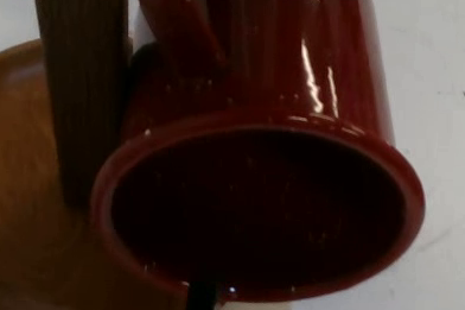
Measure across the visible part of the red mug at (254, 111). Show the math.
True span ≈ 7.7 cm
Edge pixels: (131, 92), (392, 134)
Span in pixels = √((392 - 131)² + (134 - 92)²) = 264 px
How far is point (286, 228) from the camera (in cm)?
26.3
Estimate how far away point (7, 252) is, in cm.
28.0
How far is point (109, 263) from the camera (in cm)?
28.4
